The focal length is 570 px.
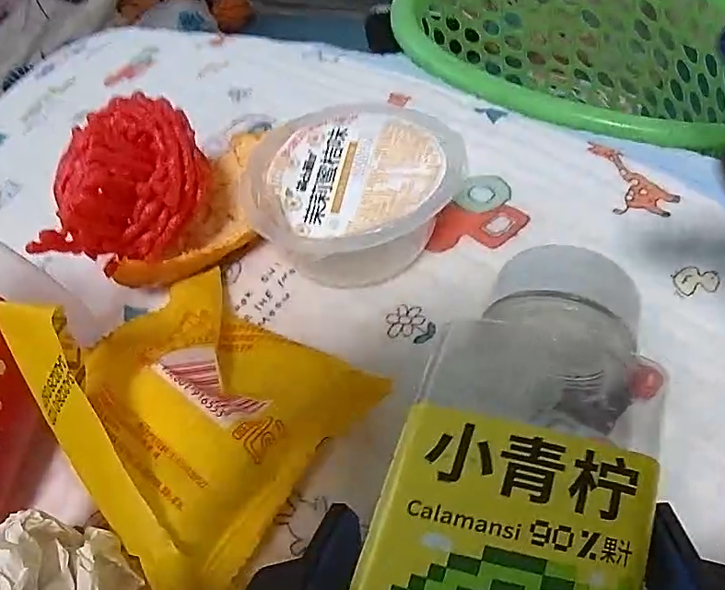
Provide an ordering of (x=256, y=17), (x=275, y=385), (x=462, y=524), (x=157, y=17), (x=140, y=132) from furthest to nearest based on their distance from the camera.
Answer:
(x=256, y=17), (x=157, y=17), (x=140, y=132), (x=275, y=385), (x=462, y=524)

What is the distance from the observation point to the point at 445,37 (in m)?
0.372

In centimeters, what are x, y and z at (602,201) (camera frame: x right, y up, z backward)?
(8.6, 3.6, -19.3)

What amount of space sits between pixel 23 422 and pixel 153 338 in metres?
0.051

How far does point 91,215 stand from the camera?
16.1cm

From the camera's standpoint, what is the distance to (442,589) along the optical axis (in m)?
0.084

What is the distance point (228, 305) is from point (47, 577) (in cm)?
11.1

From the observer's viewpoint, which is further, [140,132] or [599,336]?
[140,132]

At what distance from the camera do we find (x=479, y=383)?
0.363 ft

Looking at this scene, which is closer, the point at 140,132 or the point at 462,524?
the point at 462,524

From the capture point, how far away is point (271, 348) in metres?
0.165

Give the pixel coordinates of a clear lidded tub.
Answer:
(359, 187)

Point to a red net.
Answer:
[129, 178]

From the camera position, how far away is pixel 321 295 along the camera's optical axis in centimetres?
18.8

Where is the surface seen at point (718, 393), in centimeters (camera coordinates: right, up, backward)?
(10.2, -2.7, -13.9)

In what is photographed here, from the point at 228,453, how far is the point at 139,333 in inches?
2.89

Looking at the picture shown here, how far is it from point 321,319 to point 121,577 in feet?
0.327

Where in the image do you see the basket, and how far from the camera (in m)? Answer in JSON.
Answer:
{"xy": [590, 12], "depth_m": 0.401}

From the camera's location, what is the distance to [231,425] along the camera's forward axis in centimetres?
12.9

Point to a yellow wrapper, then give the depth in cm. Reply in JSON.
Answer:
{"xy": [203, 427], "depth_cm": 12.9}

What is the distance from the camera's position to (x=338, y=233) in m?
0.173
